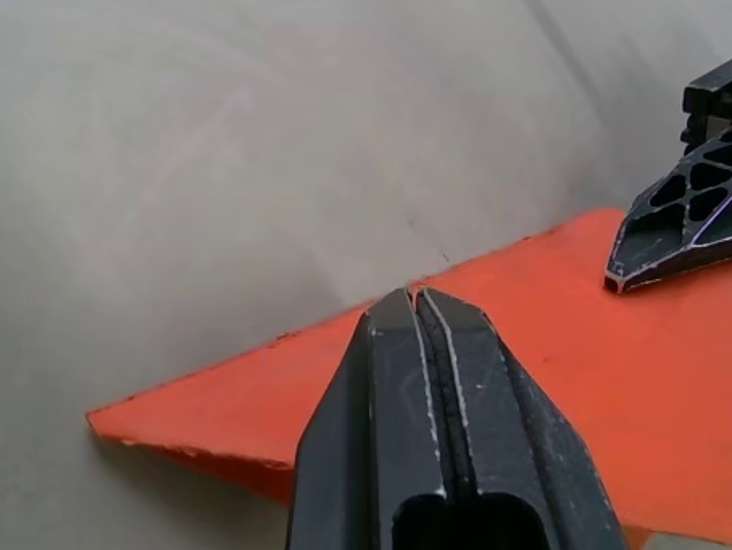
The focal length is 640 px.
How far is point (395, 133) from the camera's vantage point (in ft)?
0.52

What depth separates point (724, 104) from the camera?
17.8cm

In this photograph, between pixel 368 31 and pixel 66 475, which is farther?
pixel 368 31

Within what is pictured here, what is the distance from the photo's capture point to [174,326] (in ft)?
0.36

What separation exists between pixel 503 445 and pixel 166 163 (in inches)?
3.39

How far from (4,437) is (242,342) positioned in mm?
40

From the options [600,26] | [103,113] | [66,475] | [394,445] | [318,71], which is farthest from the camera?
[600,26]

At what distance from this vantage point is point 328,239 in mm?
136

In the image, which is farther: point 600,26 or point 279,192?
point 600,26

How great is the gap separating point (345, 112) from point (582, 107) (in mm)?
96

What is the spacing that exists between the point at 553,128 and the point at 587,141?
0.01m

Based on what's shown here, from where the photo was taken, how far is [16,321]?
9.6cm

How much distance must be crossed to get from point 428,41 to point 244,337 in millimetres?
107

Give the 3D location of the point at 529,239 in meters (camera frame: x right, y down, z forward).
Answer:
(0.042, -0.009, 0.164)

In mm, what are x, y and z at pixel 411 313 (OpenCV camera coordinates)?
(6, 5, 83)

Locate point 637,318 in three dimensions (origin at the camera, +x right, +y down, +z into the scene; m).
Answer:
(0.059, 0.009, 0.140)

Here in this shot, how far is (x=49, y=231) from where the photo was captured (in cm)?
10.4

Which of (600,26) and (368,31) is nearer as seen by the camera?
(368,31)

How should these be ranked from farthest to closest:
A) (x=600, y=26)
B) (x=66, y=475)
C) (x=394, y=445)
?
(x=600, y=26), (x=66, y=475), (x=394, y=445)

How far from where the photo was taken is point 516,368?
74 mm

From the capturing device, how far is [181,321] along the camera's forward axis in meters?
0.11

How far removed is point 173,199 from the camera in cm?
11.9
